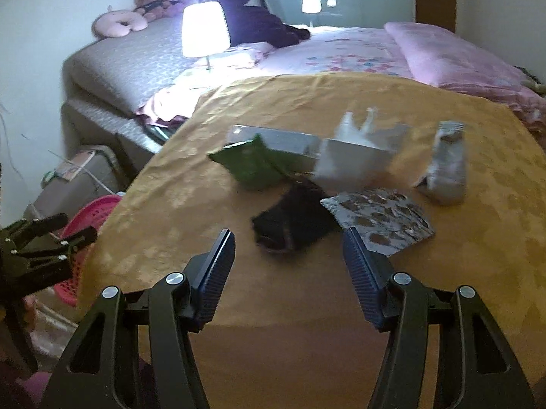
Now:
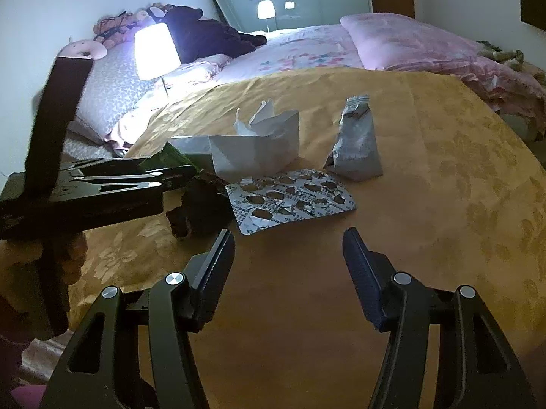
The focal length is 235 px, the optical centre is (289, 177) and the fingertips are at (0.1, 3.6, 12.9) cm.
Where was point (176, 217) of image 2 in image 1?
[269, 225]
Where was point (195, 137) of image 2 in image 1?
[278, 132]
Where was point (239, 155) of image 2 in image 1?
[348, 165]
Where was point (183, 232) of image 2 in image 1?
[279, 245]
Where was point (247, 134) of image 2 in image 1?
[364, 144]
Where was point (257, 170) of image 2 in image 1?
[354, 184]
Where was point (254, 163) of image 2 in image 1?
[359, 176]
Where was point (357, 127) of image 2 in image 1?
[450, 152]
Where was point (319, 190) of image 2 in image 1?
[408, 212]
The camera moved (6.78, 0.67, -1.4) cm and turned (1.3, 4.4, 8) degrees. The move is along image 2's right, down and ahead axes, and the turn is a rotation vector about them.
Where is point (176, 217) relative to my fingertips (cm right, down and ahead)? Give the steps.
Match in image 1: (269, 225)
Lens distortion: too large to triangulate
Depth by eye ≈ 16.6 cm
Right of the camera ≈ -8.8 cm
Down from the camera ≈ 3.1 cm
From the fingertips = (right, down, depth) − fingertips = (-8.8, 3.1, 16.6) − (0.1, 3.6, 12.9) = (-8.9, -0.5, 3.7) cm
Is that point where the fingertips would close? no
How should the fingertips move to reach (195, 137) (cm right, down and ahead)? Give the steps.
Match in image 1: (278, 132)
Lens distortion: too large to triangulate
Depth by eye ≈ 23.5 cm
Right of the camera ≈ -10.1 cm
Down from the camera ≈ -4.2 cm
From the fingertips = (right, down, depth) − fingertips = (-10.1, -4.2, 23.5) − (0.1, 3.6, 12.9) = (-10.2, -7.8, 10.6) cm
Is that point where the fingertips would close? no
